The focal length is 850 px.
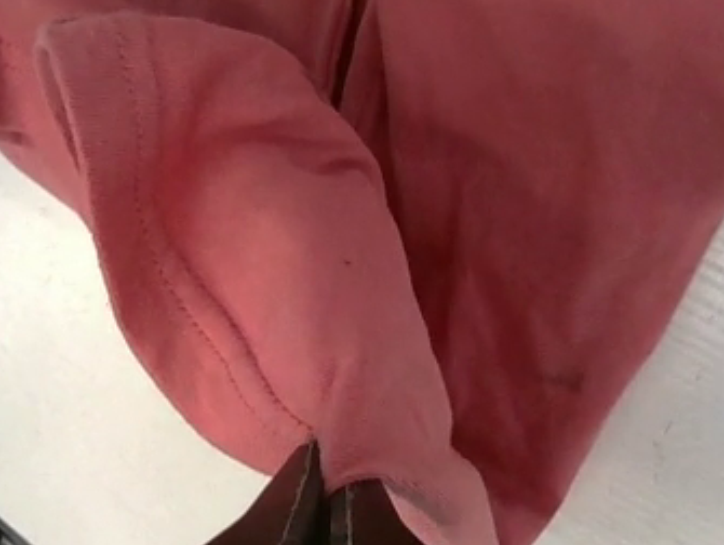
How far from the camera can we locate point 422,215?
0.24 meters

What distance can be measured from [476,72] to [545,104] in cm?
2.1

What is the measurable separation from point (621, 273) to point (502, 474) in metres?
0.07

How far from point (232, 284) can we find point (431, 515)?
5.5 centimetres

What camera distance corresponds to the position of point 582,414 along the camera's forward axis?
0.753ft

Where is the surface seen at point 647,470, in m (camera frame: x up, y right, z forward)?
(-0.059, 0.085, 0.246)

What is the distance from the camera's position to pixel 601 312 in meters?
0.22

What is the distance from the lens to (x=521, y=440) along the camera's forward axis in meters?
0.23

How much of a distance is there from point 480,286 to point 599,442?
0.06 m

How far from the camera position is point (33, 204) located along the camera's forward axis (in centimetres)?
37.2

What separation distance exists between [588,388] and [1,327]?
0.31m

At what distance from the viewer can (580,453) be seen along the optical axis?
0.23m

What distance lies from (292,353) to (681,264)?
4.56 inches

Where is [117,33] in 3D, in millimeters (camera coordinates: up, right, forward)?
(43, -44, 159)

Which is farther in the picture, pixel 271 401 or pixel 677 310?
pixel 677 310

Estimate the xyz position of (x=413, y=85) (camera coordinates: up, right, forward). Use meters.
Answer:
(0.050, 0.014, 0.235)

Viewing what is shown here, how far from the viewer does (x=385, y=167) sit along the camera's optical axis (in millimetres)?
246

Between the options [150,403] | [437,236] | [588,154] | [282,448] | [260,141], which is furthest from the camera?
[150,403]

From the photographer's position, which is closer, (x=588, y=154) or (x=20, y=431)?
(x=588, y=154)

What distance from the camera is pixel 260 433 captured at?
147mm

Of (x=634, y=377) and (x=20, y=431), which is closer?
(x=634, y=377)

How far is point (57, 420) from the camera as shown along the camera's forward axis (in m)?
0.42

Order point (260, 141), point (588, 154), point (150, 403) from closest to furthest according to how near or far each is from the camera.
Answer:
point (260, 141) → point (588, 154) → point (150, 403)
